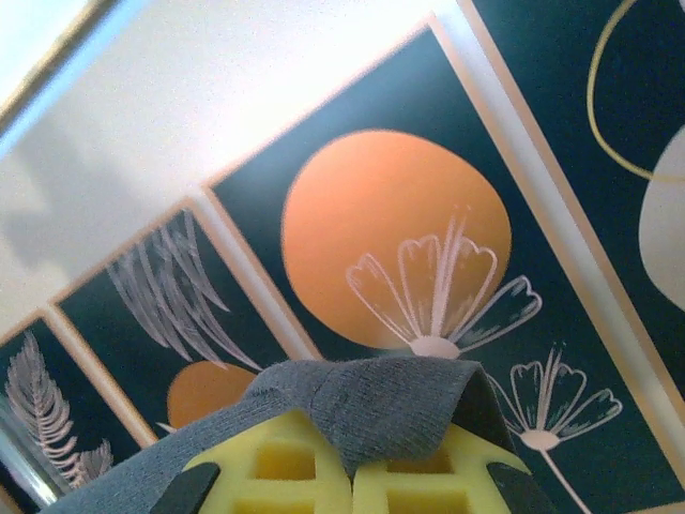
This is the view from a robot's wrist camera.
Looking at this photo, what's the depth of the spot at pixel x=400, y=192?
462 mm.

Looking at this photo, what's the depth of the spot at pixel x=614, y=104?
385 mm.

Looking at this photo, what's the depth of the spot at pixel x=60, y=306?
652 mm.

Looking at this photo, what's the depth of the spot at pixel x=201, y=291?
574 mm.

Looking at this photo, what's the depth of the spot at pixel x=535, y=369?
488 mm.

